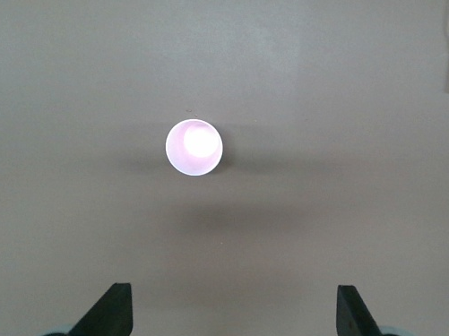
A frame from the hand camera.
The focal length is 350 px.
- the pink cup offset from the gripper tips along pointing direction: 38 cm.
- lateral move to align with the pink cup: Left: 9 cm.
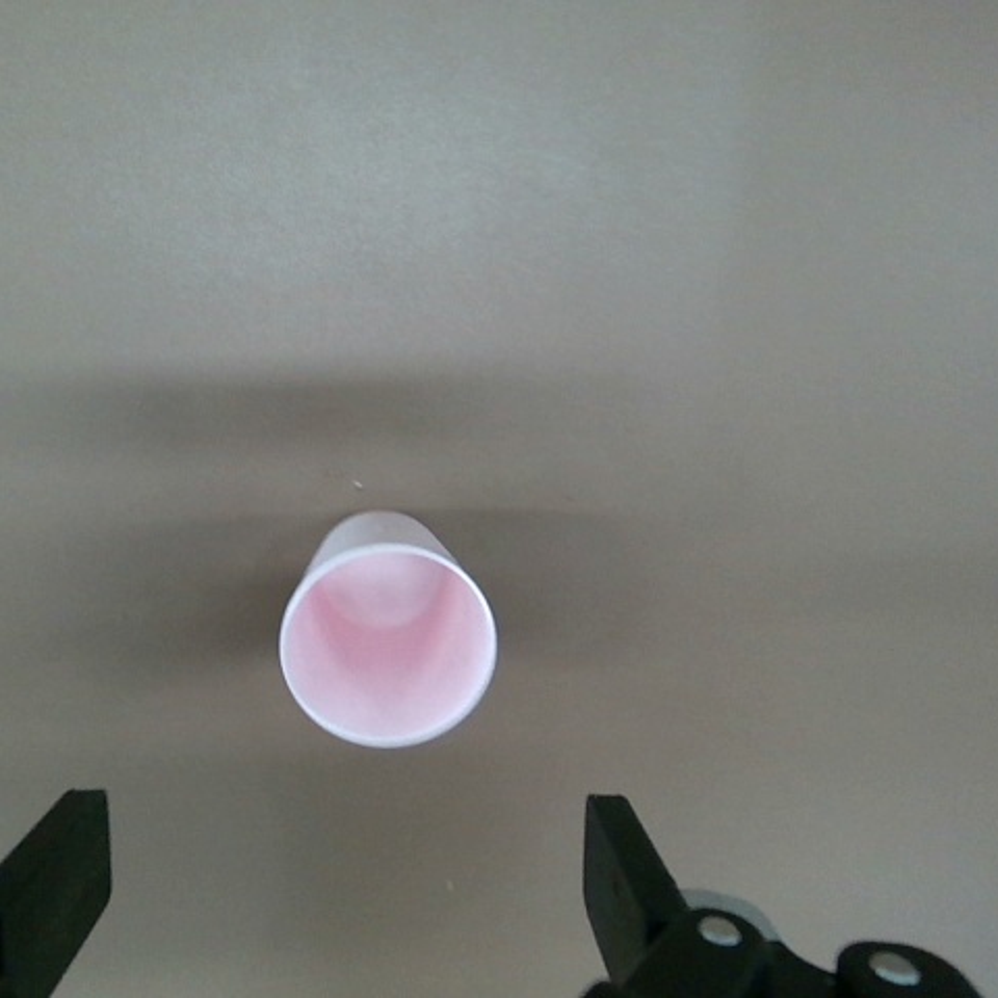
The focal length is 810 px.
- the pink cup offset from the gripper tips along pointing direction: 20 cm.
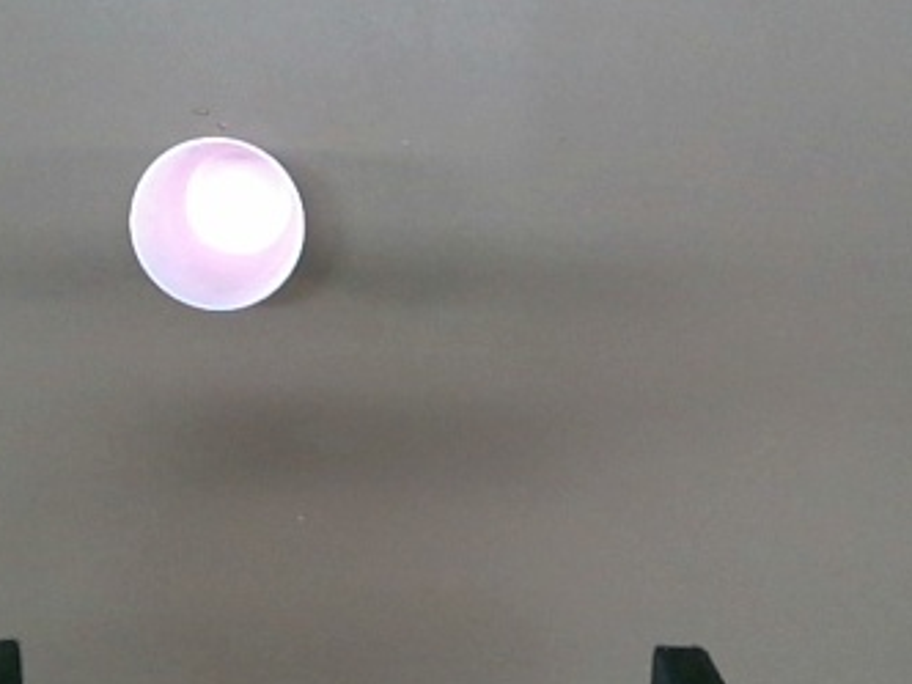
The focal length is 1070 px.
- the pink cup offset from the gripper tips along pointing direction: 38 cm.
